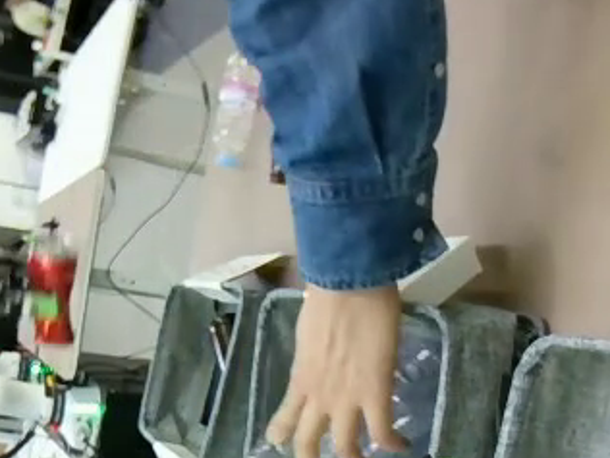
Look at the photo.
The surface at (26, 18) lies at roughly 17.1ft from the camera.
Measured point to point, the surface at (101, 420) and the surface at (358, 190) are 5.5ft apart.
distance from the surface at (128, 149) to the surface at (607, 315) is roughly 7.1ft
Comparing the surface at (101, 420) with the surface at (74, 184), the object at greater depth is the surface at (74, 184).
